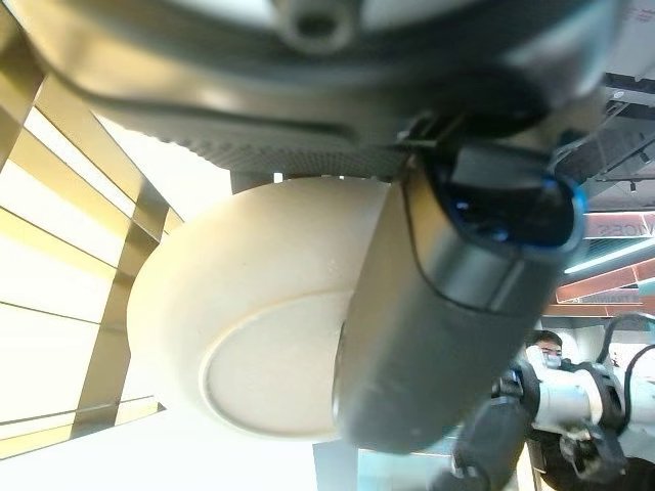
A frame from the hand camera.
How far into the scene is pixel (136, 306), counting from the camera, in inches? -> Close to 4.2 inches.
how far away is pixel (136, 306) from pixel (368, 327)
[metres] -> roughly 0.083 metres
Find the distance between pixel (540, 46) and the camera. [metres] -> I'd estimate 0.039 metres.
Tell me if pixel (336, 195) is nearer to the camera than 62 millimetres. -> no
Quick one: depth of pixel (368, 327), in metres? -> Depth: 0.073 metres.
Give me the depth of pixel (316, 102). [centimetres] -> It's 4.8 centimetres away.
